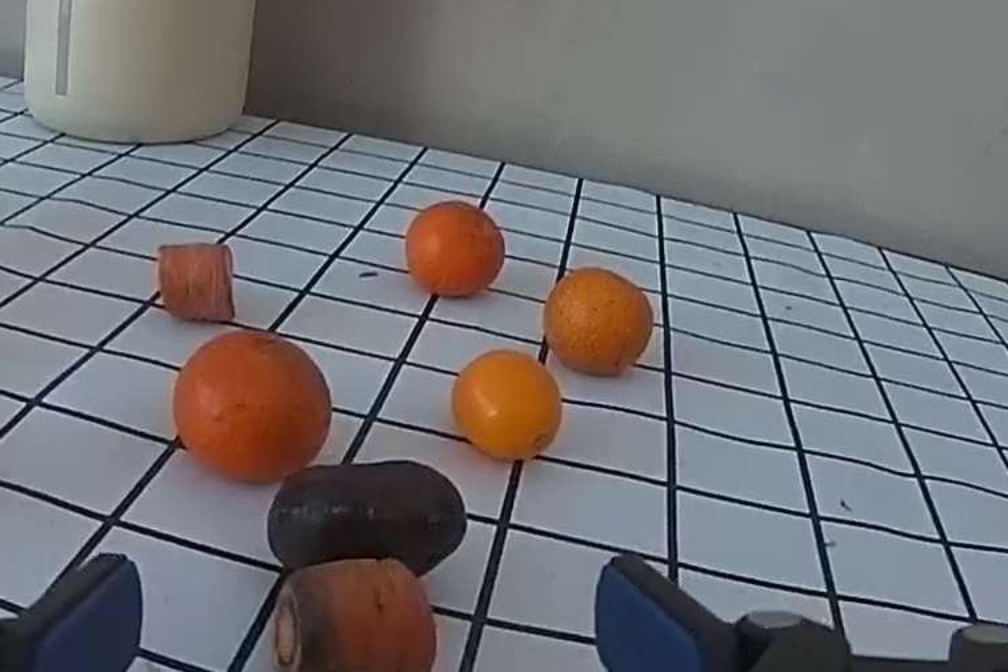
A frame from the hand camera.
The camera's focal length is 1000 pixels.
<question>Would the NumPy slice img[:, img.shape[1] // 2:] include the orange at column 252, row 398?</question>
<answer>No.</answer>
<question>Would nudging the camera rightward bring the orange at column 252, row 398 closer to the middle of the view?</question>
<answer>No.</answer>
